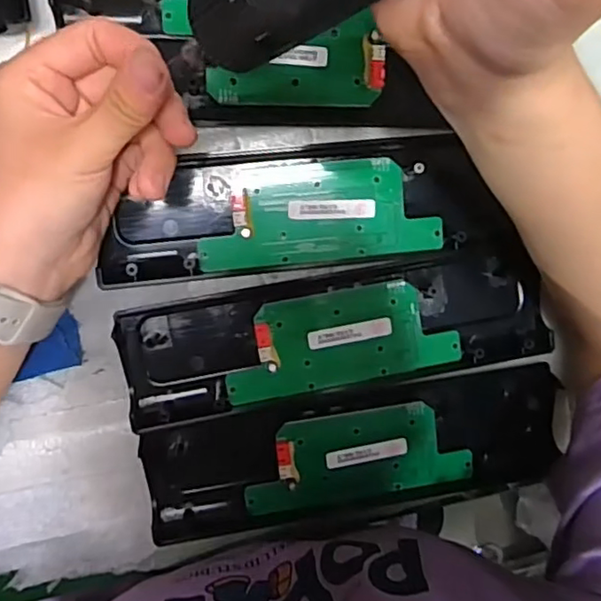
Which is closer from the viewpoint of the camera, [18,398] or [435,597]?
[435,597]

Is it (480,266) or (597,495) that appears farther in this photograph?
(480,266)

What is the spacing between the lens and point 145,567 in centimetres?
36.2

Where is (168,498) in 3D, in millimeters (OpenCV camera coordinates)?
(-77, 116, 349)

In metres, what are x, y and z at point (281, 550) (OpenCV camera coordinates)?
(-0.011, 0.140, 0.333)

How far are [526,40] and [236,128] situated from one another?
0.215 m

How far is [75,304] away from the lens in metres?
0.338

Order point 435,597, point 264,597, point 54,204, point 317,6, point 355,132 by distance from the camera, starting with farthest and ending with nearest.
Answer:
point 355,132 > point 264,597 > point 435,597 > point 54,204 > point 317,6

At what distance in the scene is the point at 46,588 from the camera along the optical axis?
354 mm

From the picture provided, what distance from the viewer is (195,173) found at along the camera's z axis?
1.097 feet

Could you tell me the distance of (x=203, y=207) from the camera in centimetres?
33.9

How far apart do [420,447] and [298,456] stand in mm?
74

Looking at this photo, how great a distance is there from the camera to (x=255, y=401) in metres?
0.343

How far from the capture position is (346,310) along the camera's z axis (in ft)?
1.131

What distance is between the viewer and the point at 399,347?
0.349 m

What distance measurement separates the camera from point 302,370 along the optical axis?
0.344 m

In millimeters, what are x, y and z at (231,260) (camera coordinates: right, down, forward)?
(-38, -23, 334)

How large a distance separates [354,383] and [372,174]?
0.397 ft

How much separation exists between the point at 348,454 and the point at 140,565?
14.4 cm

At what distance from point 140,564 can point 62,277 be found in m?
0.195

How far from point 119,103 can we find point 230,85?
0.099m

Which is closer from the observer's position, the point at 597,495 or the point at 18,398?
the point at 597,495

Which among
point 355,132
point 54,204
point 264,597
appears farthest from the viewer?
point 355,132
